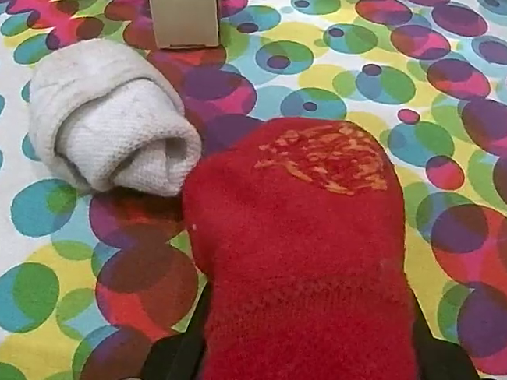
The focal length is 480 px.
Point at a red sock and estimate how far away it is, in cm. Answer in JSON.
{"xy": [303, 259], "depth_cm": 8.9}
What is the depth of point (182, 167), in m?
0.138
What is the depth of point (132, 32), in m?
0.208
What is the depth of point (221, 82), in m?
0.187
